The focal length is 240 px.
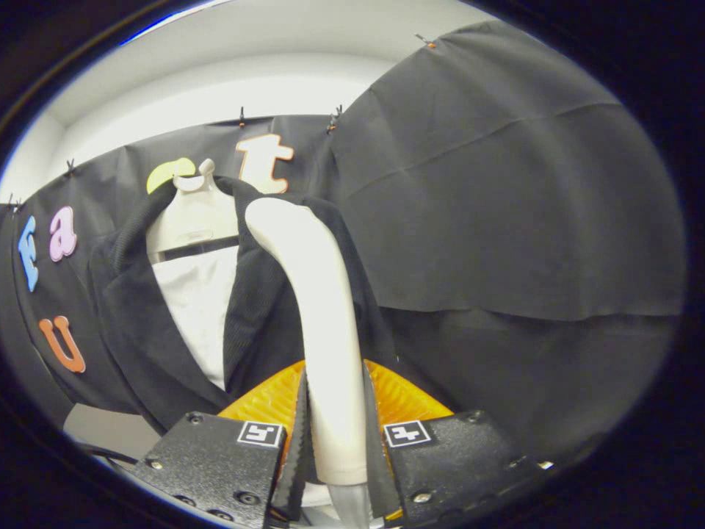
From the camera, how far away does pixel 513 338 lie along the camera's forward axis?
1.179 feet

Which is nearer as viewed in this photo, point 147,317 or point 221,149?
point 147,317

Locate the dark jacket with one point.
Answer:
(135, 323)

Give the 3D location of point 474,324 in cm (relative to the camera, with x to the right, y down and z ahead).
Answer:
(26.0, 14.3, 43.7)

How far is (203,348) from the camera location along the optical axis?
0.722 feet

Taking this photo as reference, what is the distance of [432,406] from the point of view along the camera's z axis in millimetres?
83

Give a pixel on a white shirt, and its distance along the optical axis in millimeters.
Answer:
[197,309], 225 millimeters

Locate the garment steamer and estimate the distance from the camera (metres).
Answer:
(322, 309), 0.119 metres

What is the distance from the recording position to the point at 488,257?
0.39 metres

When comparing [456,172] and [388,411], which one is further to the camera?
[456,172]

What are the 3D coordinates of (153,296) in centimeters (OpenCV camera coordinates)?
(-22.5, 4.1, 19.4)

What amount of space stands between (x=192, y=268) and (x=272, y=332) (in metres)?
0.13

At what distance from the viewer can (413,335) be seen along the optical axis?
2.043 feet

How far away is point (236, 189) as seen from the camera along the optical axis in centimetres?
25.7

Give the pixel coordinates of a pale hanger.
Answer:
(192, 212)

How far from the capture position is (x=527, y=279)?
32.0 centimetres

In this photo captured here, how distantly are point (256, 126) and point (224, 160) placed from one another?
0.22 metres

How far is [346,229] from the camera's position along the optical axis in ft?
1.09

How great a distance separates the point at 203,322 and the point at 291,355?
0.11 metres

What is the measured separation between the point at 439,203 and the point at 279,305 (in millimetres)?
386

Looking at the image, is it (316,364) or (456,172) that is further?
(456,172)
